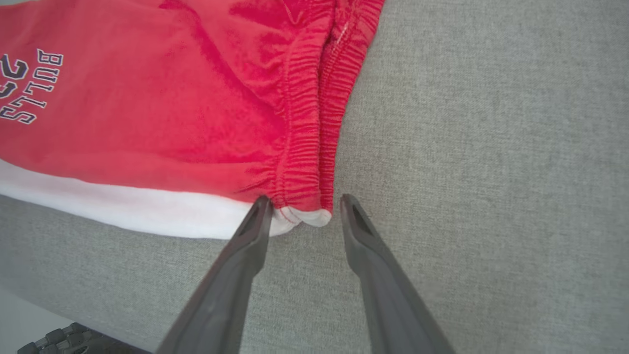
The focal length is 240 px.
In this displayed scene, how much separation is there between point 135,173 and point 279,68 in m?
0.099

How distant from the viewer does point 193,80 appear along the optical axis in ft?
0.464

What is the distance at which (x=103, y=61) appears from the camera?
155mm

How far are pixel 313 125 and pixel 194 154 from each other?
0.070 meters

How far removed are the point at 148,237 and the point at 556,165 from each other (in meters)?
0.214

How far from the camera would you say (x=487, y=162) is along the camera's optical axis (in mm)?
114

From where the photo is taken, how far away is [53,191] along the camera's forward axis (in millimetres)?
144

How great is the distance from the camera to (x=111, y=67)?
153mm

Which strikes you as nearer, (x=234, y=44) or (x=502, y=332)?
(x=502, y=332)

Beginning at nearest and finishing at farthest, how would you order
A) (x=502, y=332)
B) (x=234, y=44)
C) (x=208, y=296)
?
(x=208, y=296) < (x=502, y=332) < (x=234, y=44)

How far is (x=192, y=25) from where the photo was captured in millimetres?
144

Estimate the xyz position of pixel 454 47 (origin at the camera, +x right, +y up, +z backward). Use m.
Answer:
(0.076, 0.069, -0.127)

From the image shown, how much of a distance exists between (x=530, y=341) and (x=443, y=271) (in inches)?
1.89

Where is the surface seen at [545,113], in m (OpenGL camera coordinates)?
(0.115, 0.031, -0.114)

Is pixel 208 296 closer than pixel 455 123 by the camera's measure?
Yes

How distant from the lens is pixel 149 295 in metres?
0.134

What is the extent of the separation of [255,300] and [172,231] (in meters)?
0.059

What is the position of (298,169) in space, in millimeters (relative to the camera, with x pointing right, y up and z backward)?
(-7, 3, -108)

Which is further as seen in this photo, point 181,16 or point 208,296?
point 181,16

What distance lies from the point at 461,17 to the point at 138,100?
0.197m

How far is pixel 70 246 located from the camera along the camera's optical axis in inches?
5.78

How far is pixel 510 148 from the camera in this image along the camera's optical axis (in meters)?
0.114

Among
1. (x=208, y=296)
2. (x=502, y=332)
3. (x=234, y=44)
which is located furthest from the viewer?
(x=234, y=44)
